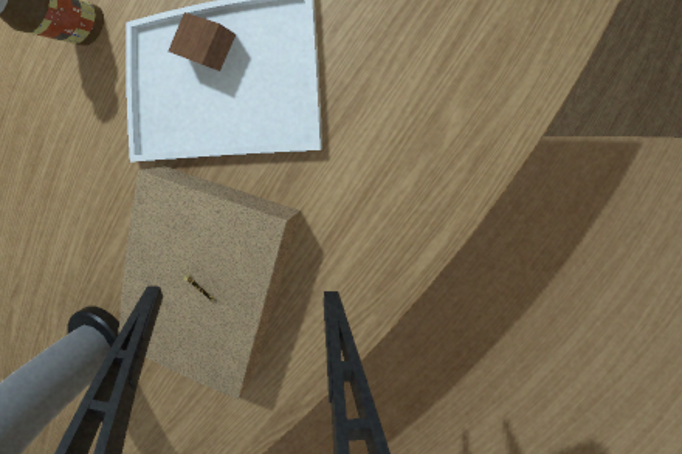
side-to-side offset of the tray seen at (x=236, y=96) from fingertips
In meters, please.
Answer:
left by 0.037
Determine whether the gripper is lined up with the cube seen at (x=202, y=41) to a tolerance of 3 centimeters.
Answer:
No.
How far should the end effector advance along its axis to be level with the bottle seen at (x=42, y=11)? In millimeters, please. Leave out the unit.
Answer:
235
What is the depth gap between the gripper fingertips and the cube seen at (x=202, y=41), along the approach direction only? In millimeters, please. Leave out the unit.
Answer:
230
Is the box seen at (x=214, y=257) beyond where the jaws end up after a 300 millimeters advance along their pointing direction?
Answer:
No.
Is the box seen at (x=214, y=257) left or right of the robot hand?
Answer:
left
